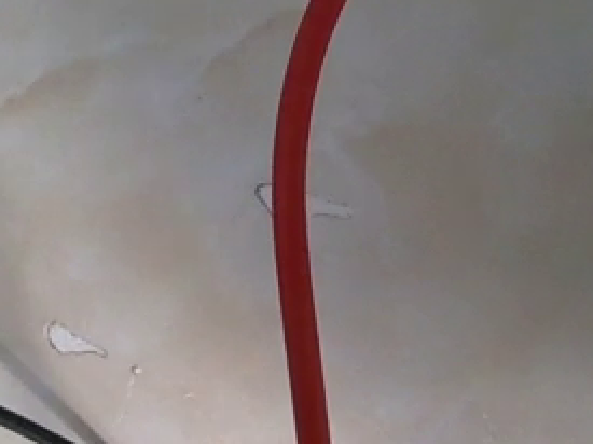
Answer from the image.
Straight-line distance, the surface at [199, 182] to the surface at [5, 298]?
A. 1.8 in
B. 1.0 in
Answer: A. 1.8 in
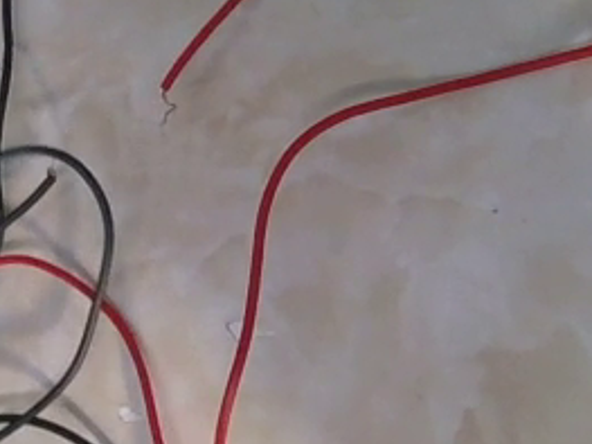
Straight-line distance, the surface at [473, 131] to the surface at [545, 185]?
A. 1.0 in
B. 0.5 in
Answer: A. 1.0 in
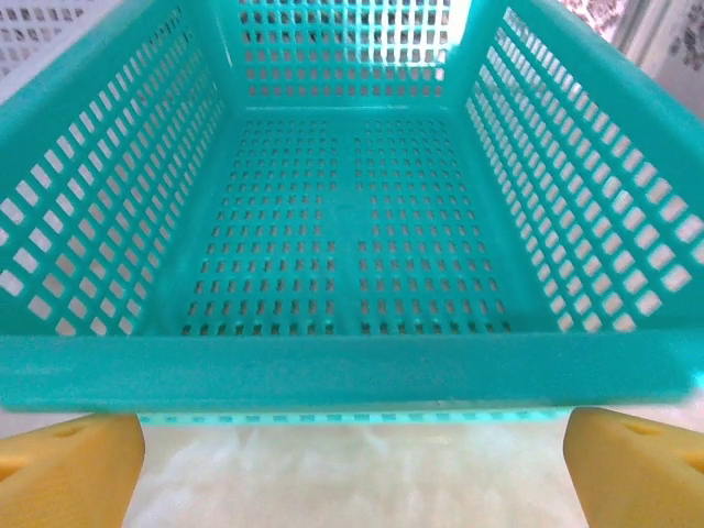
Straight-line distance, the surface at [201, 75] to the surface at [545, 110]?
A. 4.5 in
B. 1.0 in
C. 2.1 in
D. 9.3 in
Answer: D. 9.3 in
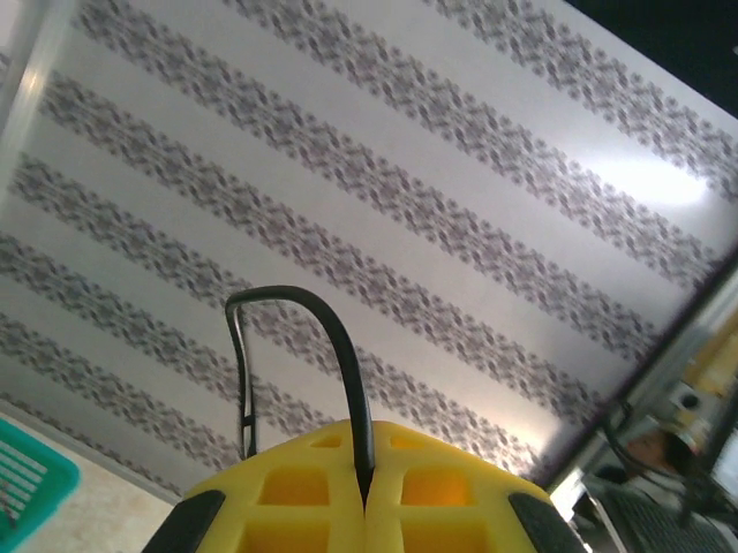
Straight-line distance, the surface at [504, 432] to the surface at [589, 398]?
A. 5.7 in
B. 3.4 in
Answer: A. 5.7 in
